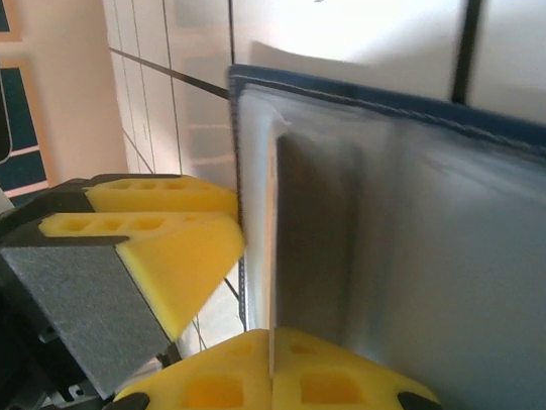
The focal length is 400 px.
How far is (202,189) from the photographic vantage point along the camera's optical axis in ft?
0.51

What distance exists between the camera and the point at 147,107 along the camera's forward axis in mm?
327

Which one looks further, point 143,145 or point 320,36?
point 143,145

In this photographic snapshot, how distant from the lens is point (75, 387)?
0.14 meters

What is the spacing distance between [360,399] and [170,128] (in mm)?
231

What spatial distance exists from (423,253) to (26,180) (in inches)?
23.57

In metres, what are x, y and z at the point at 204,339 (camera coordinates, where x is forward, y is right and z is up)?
(0.305, -0.053, -0.103)

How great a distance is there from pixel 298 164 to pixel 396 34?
0.04 m

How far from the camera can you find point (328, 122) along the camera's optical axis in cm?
9.0

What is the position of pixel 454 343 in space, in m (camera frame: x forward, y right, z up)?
(0.077, 0.035, -0.027)

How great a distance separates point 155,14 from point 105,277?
0.19 meters

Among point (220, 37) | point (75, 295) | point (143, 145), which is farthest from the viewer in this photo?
point (143, 145)

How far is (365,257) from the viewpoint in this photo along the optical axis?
0.09m

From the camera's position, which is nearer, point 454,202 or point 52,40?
point 454,202

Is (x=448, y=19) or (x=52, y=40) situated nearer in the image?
(x=448, y=19)

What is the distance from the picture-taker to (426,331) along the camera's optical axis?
0.08 metres

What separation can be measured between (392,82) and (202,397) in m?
0.07

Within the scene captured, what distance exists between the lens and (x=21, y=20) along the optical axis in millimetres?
478

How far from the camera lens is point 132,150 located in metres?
0.48

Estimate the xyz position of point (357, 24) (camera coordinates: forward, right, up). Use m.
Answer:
(0.084, 0.018, 0.038)

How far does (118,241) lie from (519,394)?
99 mm

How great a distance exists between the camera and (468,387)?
0.08m

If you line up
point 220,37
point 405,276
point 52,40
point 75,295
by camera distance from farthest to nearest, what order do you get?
1. point 52,40
2. point 220,37
3. point 75,295
4. point 405,276
